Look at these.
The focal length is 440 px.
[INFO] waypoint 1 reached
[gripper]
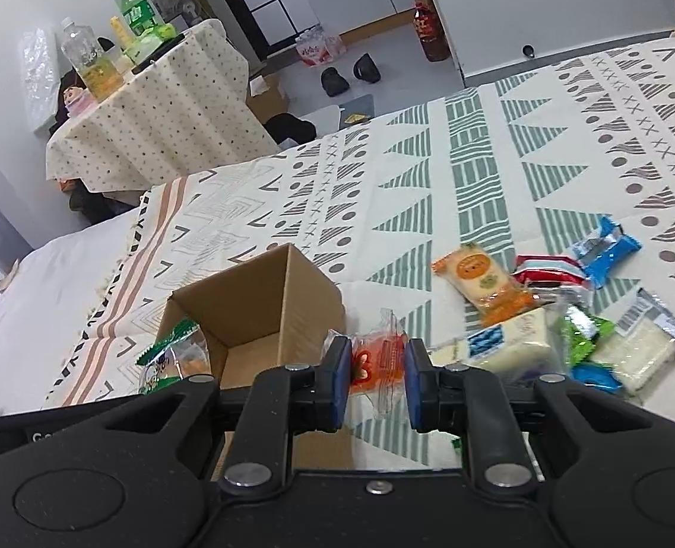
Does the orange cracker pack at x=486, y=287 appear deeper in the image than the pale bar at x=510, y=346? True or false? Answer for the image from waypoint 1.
true
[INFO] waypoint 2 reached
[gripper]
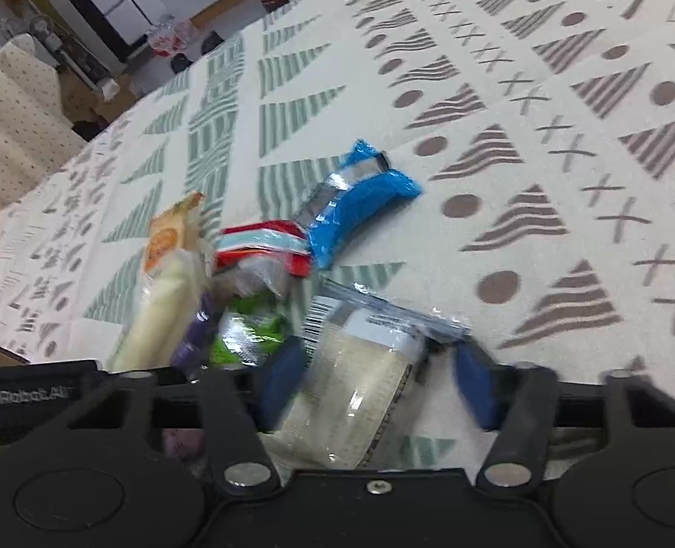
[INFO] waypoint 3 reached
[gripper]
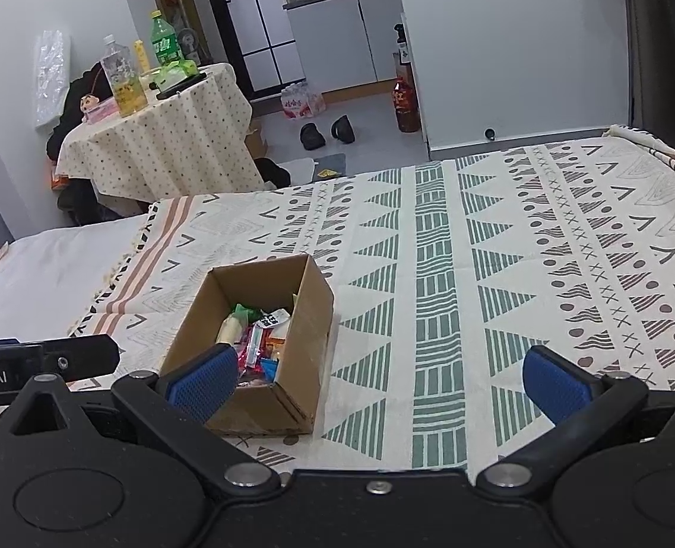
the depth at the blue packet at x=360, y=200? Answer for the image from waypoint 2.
roughly 8.1 in
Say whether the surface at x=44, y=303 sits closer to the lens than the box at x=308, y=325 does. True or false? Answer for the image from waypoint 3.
false
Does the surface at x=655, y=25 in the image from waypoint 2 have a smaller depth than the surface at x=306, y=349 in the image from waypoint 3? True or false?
true
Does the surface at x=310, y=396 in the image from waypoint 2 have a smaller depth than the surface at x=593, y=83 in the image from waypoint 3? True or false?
true
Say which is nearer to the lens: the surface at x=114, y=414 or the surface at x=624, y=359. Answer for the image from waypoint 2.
the surface at x=114, y=414
